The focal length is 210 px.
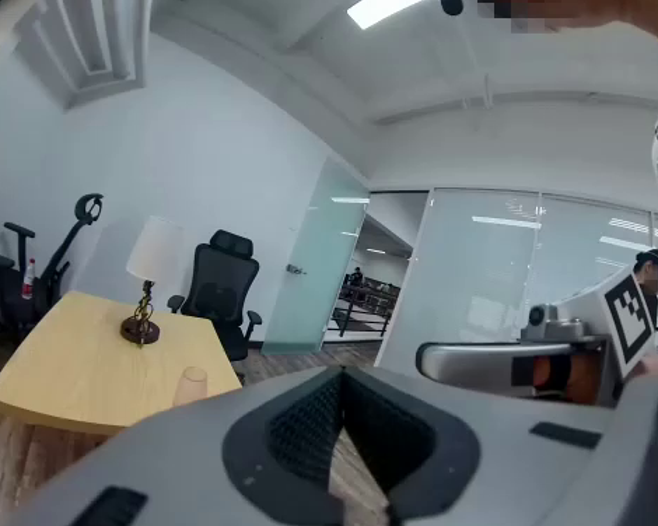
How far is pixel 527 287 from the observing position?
131.2 cm

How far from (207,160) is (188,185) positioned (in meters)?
0.27

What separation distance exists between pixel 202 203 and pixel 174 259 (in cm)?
128.8

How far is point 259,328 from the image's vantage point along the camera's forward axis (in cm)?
214.8

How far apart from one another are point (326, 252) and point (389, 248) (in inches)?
67.45

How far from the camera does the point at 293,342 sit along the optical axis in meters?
2.45

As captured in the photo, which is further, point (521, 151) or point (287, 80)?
point (287, 80)

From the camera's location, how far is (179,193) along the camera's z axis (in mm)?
1468

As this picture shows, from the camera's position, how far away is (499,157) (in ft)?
5.31

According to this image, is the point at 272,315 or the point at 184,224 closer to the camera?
the point at 184,224

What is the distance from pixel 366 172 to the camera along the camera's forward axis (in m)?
2.80

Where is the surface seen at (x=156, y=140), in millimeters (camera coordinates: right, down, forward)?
(-1353, -956, 1258)

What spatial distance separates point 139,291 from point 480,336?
2.82 metres

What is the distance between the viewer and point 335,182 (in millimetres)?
2449

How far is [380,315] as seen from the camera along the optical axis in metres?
3.93

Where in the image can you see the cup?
(191, 386)

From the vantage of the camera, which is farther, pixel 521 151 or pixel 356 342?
pixel 356 342

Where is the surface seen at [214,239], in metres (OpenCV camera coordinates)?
(-0.917, -0.186, 1.587)
